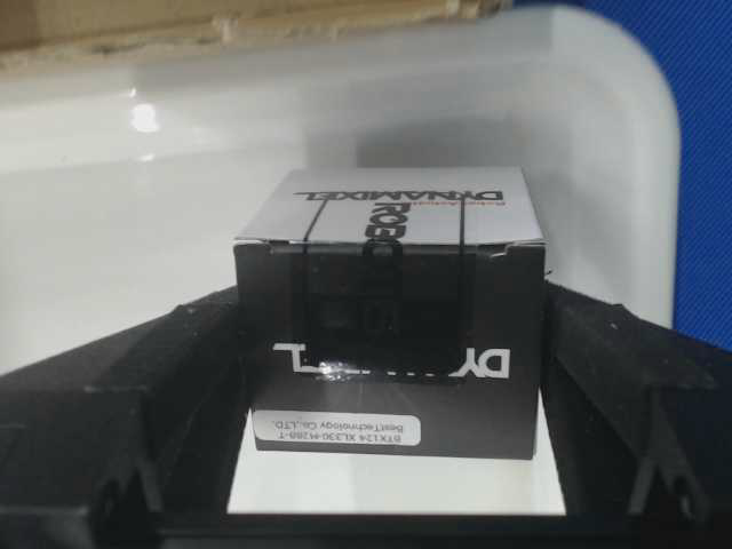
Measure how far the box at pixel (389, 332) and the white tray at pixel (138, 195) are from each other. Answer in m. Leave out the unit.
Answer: 0.093
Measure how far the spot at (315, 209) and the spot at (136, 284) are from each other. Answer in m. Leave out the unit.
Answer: 0.076
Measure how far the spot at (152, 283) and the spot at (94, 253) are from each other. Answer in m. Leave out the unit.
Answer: 0.017
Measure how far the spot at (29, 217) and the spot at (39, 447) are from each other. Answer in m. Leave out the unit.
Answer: 0.139
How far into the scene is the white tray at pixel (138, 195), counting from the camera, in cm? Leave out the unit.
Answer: 19.8
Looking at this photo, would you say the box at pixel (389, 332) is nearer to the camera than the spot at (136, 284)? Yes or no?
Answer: yes
